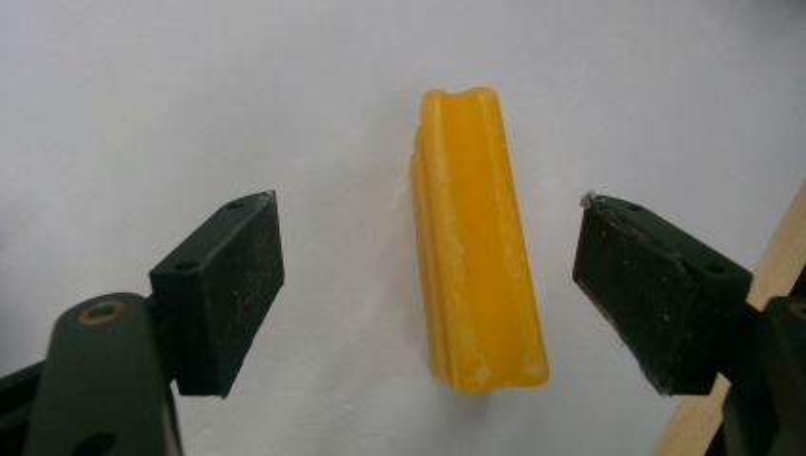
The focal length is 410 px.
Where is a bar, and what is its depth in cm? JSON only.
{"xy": [479, 236], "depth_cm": 14.0}
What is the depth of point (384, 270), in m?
0.21
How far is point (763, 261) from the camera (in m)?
0.22
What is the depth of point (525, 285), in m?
0.14
